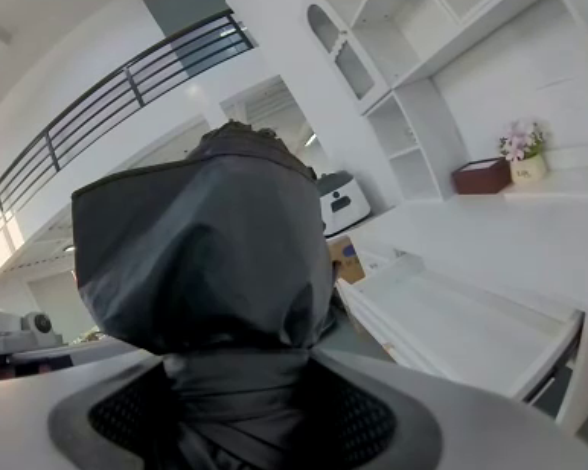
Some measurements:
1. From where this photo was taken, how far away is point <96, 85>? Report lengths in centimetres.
around 202.6 cm
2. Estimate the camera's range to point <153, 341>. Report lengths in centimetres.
around 7.7 cm
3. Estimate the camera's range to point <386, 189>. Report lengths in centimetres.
around 178.2 cm
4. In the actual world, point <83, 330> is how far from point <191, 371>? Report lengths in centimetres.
around 634.2 cm
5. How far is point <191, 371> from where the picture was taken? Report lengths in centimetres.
around 7.7 cm
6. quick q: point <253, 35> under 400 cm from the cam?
yes
